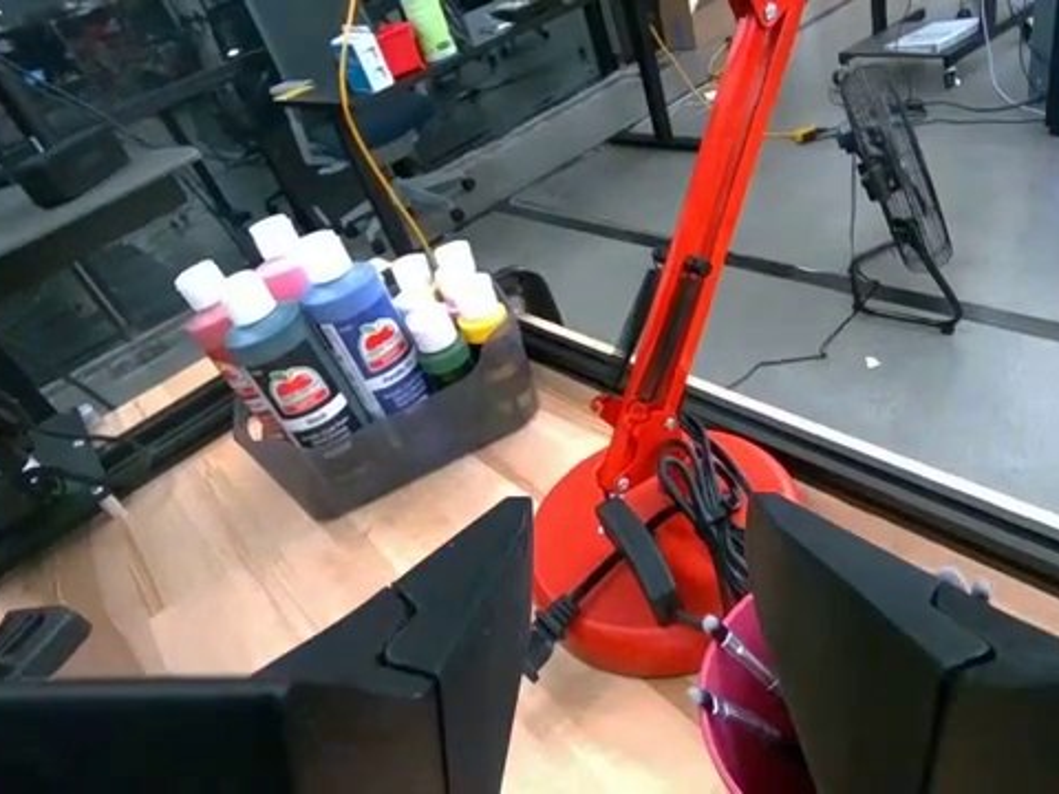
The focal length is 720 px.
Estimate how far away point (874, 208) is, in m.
2.306
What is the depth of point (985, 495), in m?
0.338
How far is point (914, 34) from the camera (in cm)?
300.3
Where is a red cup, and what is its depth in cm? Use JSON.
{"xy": [742, 757], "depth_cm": 17.7}
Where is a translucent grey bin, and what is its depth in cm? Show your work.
Location: (484, 406)
Opposite edges: (264, 466), (532, 385)
Span in pixels = √((532 - 264)² + (466 - 385)²) = 280 px
True span ≈ 18.3 cm
Distance from the camera = focal length · true span / span in pixels = 720 · 18.3 / 280 = 47.1 cm
